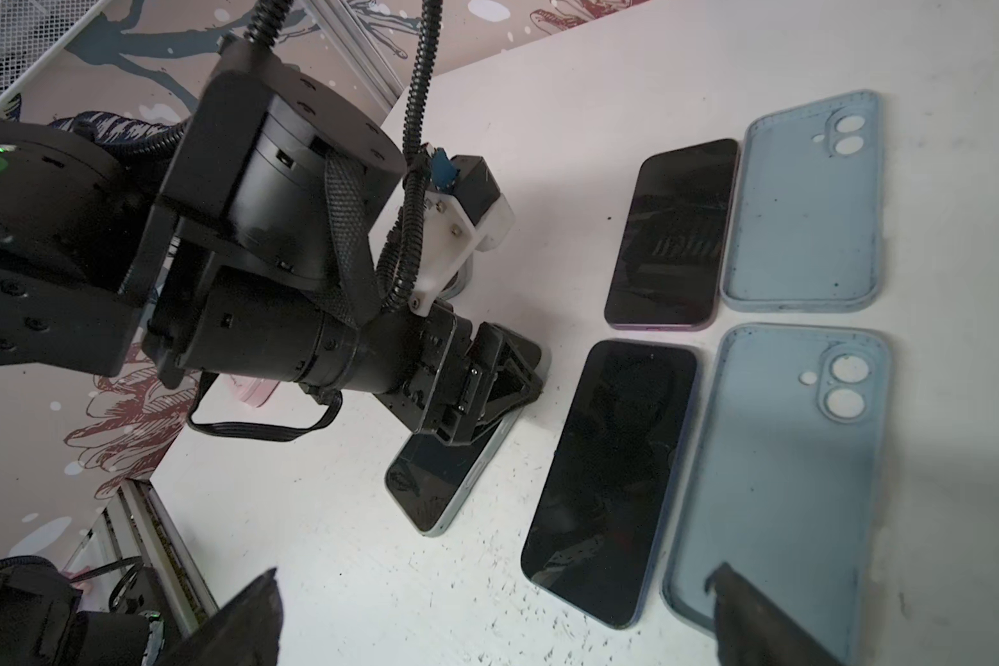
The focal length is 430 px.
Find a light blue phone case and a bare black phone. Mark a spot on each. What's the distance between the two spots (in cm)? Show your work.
Light blue phone case: at (776, 512), depth ≈ 20.5 cm
Bare black phone: at (665, 277), depth ≈ 29.2 cm
Gap across the image ≈ 11.9 cm
Depth gap = 29.2 - 20.5 = 8.7 cm
Distance = √(gap across the image² + depth gap²) = √(11.9² + 8.7²) = 14.7 cm
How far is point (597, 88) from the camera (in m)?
0.452
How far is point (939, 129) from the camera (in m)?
0.248
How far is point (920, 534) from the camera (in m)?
0.178
